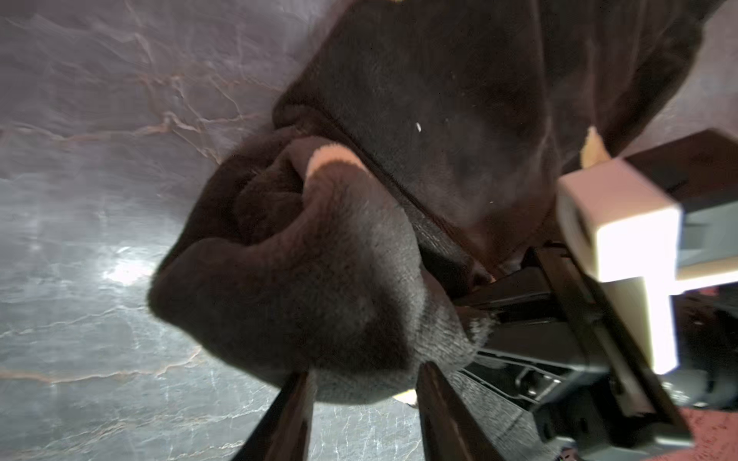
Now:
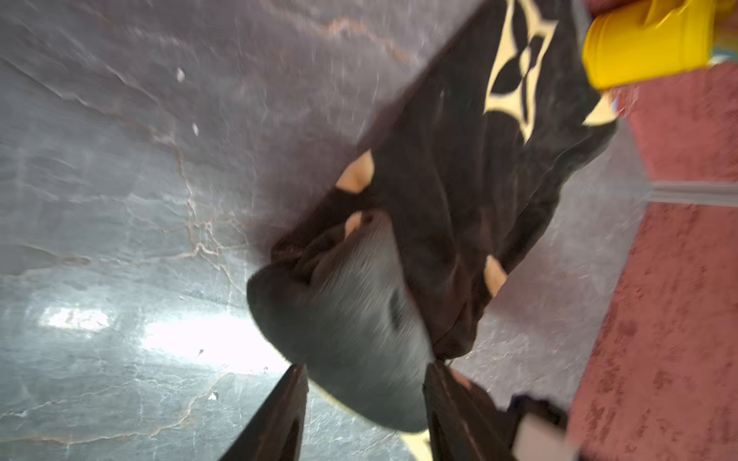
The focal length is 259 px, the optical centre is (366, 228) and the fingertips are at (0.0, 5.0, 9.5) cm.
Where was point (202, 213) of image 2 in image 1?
[163, 60]
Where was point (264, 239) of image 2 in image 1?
[266, 110]
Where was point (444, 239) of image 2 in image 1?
[528, 92]
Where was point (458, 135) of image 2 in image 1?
out of view
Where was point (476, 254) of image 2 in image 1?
[574, 122]
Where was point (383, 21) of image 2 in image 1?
out of view
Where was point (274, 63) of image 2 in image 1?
out of view
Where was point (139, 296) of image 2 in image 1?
[96, 191]
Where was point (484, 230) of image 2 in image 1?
[588, 84]
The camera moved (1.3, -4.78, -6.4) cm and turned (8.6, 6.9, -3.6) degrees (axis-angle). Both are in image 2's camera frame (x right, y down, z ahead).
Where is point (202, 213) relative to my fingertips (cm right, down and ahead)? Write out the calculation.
Match in image 1: (163, 60)
Lens distortion: small
Without the rotation = (163, 60) rotated by (-8.6, -6.9, 3.6) degrees = (140, 84)
Shift in y = 84 - 213 = -129 px
Pixels from centre = 84 - 228 = -144 px
Depth = (focal length · move down - pixels from centre · move ahead) / shift = (259 · (-4.78) - (-144) · (-6.4)) / (-129) = (-1238.02 - 921.6) / (-129) = -2159.62 / (-129) = 16.7 cm
Right of the camera = (x - centre x) · depth / focal length = (202 - 366) · 16.7 / 259 = -10.6 cm
Down from the camera = (y - centre y) · depth / focal length = (213 - 228) · 16.7 / 259 = -1.0 cm
From the fingertips = (right, down, depth) - fingertips = (-10.6, -1.0, 16.7) - (0.0, 5.0, 9.5) = (-10.6, -6.0, 7.2) cm
Is that point where the fingertips would close? no
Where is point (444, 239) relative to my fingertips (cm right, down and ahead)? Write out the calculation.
Match in image 1: (528, 92)
Lens distortion: small, but non-square pixels can throw off triangulation
Depth by eye ≈ 27.1 cm
Right of the camera = (x - centre x) · depth / focal length = (444 - 366) · 27.1 / 259 = 8.2 cm
Down from the camera = (y - centre y) · depth / focal length = (239 - 228) · 27.1 / 259 = 1.2 cm
From the fingertips = (right, down, depth) - fingertips = (8.2, 1.2, 27.1) - (0.0, 5.0, 9.5) = (8.2, -3.8, 17.6) cm
Is that point where the fingertips would close? no
